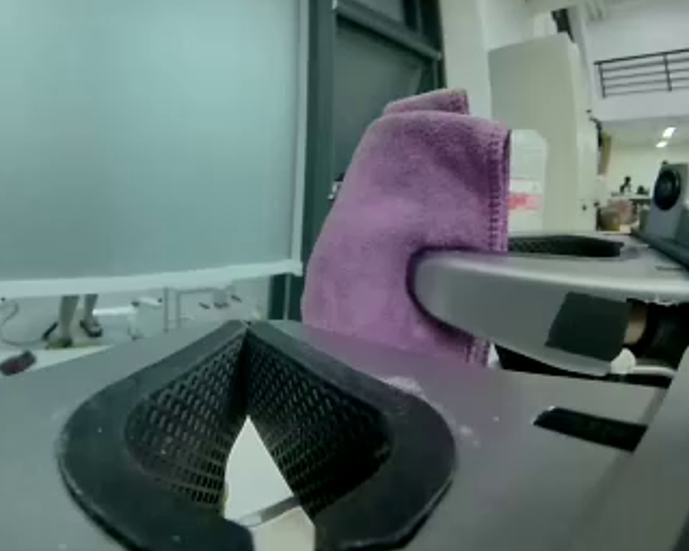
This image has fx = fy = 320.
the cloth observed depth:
13 centimeters
